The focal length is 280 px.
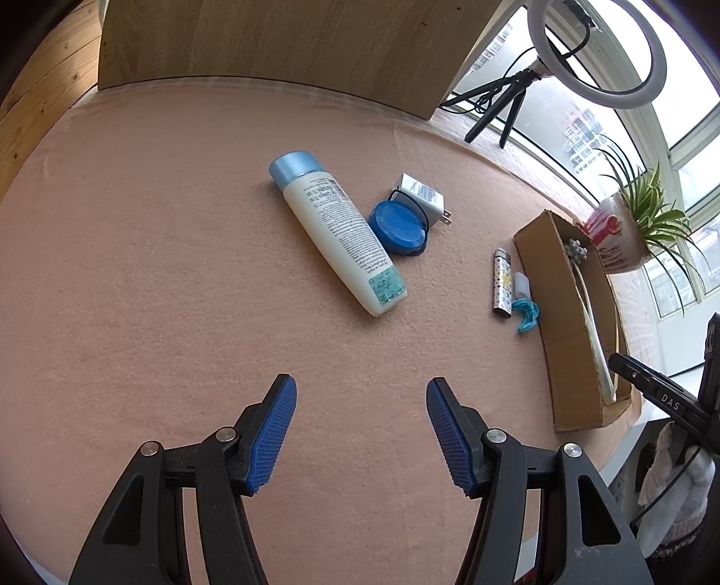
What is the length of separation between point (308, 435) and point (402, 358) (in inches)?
3.34

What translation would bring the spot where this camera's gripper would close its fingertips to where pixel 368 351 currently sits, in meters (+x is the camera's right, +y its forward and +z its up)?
(0.005, 0.057, 0.005)

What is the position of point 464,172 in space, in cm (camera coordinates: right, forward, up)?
(14.1, 33.2, 18.5)

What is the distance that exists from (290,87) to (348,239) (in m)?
0.279

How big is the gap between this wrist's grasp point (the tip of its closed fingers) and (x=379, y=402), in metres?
0.055

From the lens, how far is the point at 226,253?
6.78 inches

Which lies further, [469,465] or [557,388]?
[557,388]

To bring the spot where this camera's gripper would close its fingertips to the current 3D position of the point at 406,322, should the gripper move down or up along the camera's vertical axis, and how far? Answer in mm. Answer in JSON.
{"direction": "up", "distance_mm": 23}

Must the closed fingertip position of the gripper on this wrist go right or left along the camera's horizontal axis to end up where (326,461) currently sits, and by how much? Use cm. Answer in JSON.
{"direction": "left", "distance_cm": 2.1}

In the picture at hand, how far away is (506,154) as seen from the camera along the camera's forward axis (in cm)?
45.9

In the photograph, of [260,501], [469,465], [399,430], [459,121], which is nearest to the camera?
[469,465]

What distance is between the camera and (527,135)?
52.6 cm

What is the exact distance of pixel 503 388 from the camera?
222mm

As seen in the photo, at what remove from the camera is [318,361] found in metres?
0.172

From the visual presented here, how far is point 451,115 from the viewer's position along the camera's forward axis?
426mm

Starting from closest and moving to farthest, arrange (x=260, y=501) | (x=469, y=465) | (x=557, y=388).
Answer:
(x=469, y=465)
(x=260, y=501)
(x=557, y=388)

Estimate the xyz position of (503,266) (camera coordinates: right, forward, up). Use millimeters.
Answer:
(152, 268, 43)

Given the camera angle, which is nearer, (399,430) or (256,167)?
(399,430)

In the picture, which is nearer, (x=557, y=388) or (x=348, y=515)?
(x=348, y=515)

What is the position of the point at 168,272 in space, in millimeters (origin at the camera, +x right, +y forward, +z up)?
(-129, 152, 23)

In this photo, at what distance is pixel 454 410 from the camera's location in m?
0.088

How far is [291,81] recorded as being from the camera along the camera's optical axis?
0.930ft

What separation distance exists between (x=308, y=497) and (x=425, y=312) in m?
0.160

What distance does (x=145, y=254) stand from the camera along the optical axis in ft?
0.485

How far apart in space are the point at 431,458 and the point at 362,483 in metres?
0.055

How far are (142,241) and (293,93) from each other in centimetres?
26.9

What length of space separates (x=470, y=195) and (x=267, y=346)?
0.296 metres
